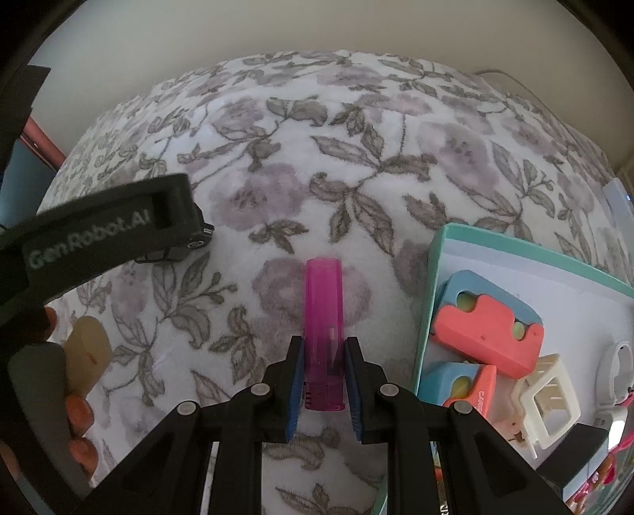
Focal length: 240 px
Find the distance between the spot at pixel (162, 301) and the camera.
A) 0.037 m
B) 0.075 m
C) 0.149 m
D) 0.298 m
C) 0.149 m
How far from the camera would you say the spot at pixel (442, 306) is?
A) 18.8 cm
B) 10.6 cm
B) 10.6 cm
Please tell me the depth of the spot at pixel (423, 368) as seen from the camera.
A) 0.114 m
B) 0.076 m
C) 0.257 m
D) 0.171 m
A) 0.114 m
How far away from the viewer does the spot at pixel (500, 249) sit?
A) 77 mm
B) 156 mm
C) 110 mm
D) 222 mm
C) 110 mm
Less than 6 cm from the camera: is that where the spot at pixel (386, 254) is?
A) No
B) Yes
A) No
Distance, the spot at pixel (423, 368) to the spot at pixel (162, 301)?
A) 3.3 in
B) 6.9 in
B) 6.9 in
